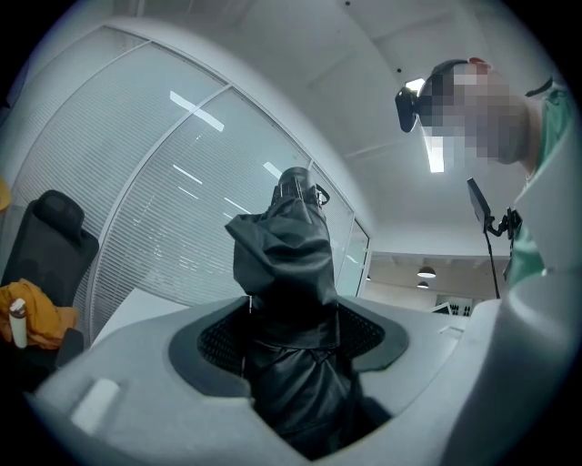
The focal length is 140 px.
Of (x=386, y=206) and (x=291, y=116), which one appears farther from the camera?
(x=386, y=206)

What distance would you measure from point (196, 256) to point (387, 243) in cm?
304.8

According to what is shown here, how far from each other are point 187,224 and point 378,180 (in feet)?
9.366

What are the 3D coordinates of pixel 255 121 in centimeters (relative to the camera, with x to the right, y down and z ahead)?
(-30.9, -97.9, 101.0)

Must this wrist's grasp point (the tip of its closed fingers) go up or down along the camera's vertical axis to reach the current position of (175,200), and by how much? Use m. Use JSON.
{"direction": "up", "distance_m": 0.239}

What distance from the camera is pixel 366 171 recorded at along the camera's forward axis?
218.9cm

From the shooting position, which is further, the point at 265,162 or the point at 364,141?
the point at 364,141

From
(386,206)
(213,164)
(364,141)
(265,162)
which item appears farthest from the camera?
(386,206)

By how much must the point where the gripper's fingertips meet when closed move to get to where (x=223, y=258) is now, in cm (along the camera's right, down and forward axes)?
(-46.7, 12.7, 76.0)

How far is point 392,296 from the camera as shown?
15.005 feet

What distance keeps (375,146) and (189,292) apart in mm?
2757

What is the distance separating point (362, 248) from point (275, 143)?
2351 mm

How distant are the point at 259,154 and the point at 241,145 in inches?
6.58

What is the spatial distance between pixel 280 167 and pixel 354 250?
1.817 m

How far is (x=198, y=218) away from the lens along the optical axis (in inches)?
30.34

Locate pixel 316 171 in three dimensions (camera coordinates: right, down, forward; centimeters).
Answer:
(30.8, -70.9, 153.1)

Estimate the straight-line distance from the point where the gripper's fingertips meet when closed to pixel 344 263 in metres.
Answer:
2.057

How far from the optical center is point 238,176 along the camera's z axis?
93.5 centimetres

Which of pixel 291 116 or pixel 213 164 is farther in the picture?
pixel 291 116

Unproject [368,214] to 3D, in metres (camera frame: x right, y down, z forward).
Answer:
(1.594, -0.352, 2.582)

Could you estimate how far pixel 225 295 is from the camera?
0.868 meters

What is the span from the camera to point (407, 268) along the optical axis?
14.169 ft

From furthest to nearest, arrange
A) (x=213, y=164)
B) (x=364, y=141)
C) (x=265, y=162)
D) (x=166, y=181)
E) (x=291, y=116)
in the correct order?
(x=364, y=141)
(x=291, y=116)
(x=265, y=162)
(x=213, y=164)
(x=166, y=181)

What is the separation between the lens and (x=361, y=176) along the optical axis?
2329 mm

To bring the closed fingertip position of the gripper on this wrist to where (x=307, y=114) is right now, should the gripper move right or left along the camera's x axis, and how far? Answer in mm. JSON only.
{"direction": "right", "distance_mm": 214}

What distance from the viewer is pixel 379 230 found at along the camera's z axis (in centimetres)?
269.2

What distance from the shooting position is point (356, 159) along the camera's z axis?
2059 mm
